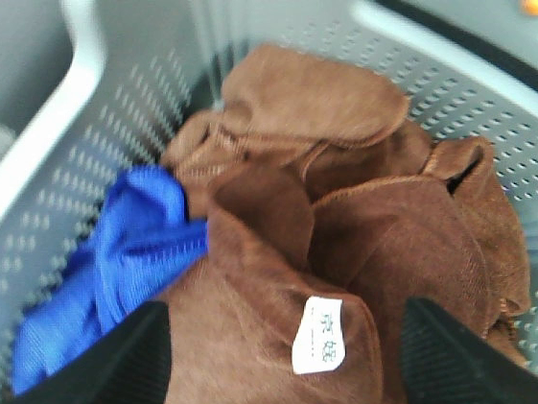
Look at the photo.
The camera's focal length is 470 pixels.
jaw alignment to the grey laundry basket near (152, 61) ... 2.2 in to the left, 2.3 in up
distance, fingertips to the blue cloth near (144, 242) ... 5.3 in
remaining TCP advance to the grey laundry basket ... 4.5 in
